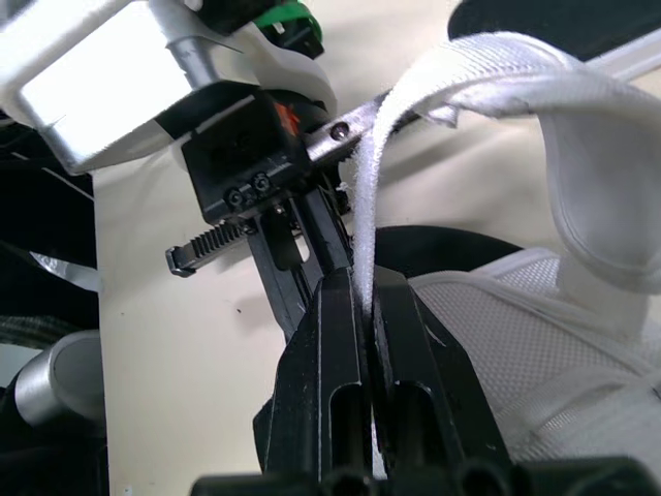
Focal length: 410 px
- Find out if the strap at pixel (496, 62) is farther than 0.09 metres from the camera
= No
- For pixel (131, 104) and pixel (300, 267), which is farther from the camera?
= pixel (300, 267)
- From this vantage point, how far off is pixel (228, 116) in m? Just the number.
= 0.127
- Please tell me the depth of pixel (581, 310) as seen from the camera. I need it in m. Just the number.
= 0.116
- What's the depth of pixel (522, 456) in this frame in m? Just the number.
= 0.098
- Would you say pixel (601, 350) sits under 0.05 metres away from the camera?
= No
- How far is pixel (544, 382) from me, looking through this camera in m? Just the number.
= 0.104
